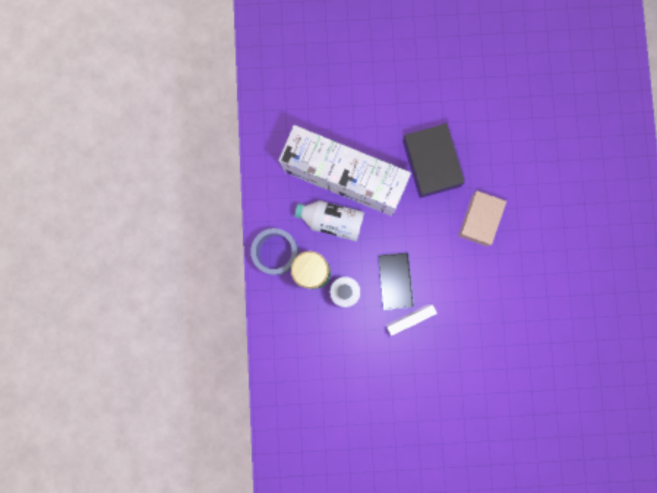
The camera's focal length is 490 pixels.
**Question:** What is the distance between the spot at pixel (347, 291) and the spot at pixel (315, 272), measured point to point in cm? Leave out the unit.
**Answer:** 7.5

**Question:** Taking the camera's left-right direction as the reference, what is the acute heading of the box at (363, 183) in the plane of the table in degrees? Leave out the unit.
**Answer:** 23

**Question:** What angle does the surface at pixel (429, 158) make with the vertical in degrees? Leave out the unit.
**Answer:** 90

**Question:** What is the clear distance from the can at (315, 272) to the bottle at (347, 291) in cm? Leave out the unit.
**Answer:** 1.5

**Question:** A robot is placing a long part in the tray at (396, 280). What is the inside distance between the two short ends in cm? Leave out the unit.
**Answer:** 11.4

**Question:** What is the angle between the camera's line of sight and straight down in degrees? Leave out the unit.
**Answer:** 6

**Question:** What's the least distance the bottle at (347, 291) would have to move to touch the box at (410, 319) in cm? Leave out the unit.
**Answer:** 8.1

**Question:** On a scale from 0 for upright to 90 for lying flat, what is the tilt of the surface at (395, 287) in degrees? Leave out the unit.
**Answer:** 90

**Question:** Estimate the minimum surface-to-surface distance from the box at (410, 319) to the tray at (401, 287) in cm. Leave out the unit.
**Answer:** 1.0

